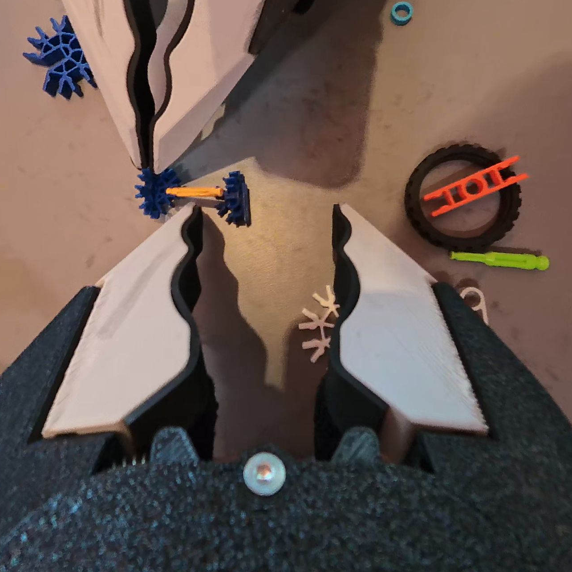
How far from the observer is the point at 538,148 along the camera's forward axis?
15.2 cm

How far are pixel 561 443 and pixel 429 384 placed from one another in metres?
0.021

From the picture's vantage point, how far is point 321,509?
2.04 inches

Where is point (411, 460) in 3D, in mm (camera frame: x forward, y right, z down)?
(68, 22, 30)

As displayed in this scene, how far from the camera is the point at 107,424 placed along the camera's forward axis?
0.209 feet

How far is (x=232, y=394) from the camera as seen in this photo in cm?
15.6

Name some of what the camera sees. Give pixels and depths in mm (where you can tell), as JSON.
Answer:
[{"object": "orange rod", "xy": [194, 191], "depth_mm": 146}, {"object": "lime-green rod", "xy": [501, 261], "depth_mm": 148}, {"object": "small teal ring", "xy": [401, 14]}, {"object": "white snowflake connector", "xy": [318, 324], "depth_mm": 149}, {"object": "larger blue connector", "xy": [59, 60], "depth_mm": 154}, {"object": "black tyre", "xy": [421, 218], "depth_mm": 147}]

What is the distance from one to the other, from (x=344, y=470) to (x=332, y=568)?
0.44 inches

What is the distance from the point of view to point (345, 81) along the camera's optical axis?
0.153 metres

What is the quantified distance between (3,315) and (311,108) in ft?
0.542

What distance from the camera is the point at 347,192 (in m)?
0.154

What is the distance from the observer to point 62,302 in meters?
0.156

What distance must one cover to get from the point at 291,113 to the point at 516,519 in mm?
150

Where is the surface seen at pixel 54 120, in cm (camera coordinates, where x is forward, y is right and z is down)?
(15.5, -10.8, -7.8)

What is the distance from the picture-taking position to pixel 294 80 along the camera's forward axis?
153 millimetres
